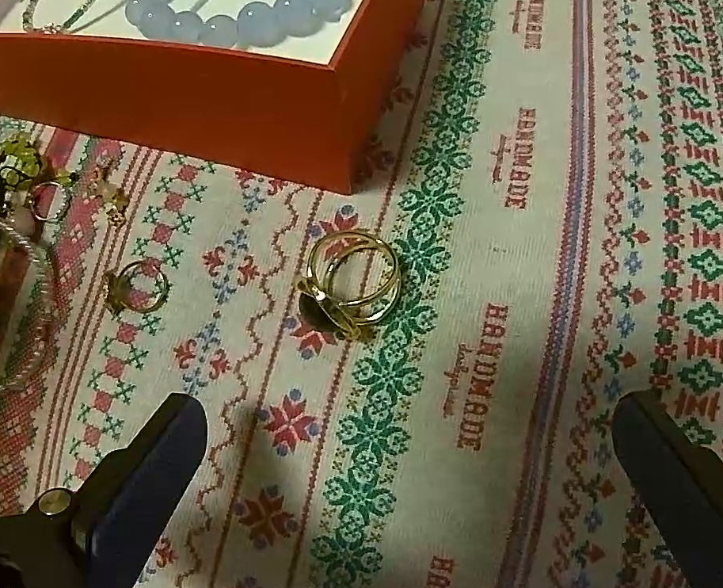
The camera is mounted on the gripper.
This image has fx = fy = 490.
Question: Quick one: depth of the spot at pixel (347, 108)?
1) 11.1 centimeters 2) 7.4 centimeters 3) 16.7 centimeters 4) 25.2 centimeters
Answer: 1) 11.1 centimeters

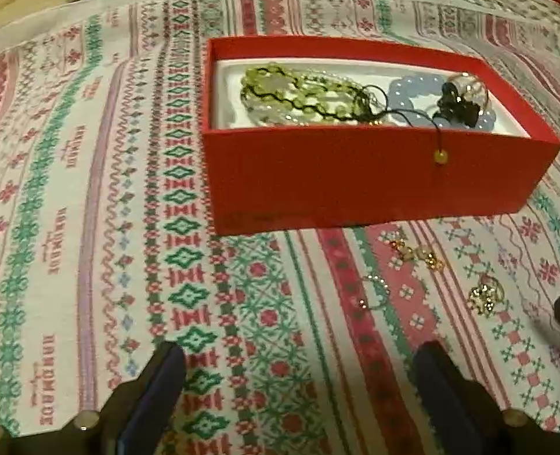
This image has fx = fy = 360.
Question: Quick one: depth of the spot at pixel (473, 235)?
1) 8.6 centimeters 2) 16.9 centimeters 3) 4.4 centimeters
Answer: 2) 16.9 centimeters

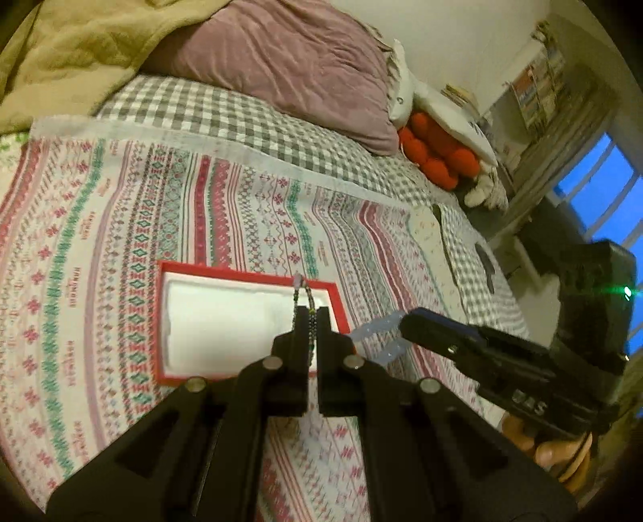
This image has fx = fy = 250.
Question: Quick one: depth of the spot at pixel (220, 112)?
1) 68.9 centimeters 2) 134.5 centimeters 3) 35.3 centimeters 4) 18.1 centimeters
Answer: 3) 35.3 centimeters

